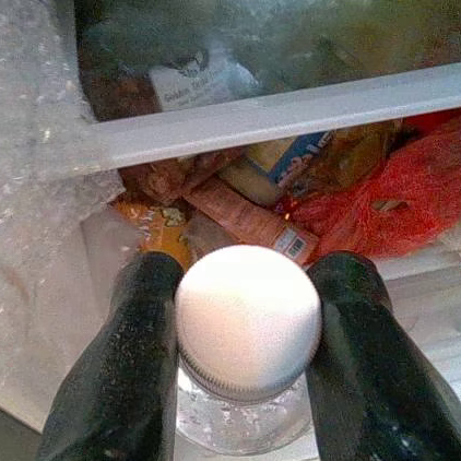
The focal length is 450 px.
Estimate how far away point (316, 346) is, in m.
0.083
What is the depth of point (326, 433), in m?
0.080
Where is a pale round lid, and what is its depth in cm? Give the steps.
Location: (247, 303)
Edge pixels: (248, 246), (248, 401)
Span in the image = 401 − 246 = 155 px
Physical span ≈ 3.0 cm
Depth = focal length × physical span ÷ span in the image = 450 × 3.0 ÷ 155 = 8.7 cm
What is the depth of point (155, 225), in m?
0.419
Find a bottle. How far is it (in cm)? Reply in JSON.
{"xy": [362, 376], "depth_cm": 6.5}
